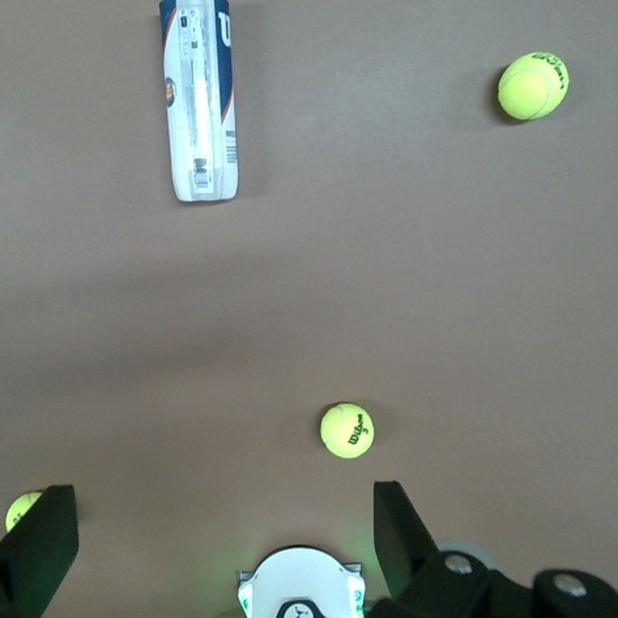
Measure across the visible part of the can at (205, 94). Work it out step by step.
True size ~ 7.0 cm
Opposite edges: (166, 97), (233, 93)
Size in pixels = sqrt((233 - 166)**2 + (97 - 93)**2) = 67 px
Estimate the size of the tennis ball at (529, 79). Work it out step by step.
True size ~ 6.6 cm
Opposite edges: (519, 58), (547, 114)
Size in pixels = sqrt((547 - 519)**2 + (114 - 58)**2) = 63 px
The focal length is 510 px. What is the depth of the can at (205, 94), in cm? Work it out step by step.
Distance = focal length * true size / size in pixels = 510 * 7.0 / 67 = 53.3 cm
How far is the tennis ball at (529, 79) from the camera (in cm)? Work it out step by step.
Distance = focal length * true size / size in pixels = 510 * 6.6 / 63 = 53.4 cm
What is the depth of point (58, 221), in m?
0.636
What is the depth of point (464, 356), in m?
0.656
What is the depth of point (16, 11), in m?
0.574
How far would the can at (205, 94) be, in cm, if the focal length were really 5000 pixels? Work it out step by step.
Distance = focal length * true size / size in pixels = 5000 * 7.0 / 67 = 522.4 cm
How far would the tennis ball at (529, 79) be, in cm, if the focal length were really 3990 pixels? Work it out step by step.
Distance = focal length * true size / size in pixels = 3990 * 6.6 / 63 = 418.0 cm
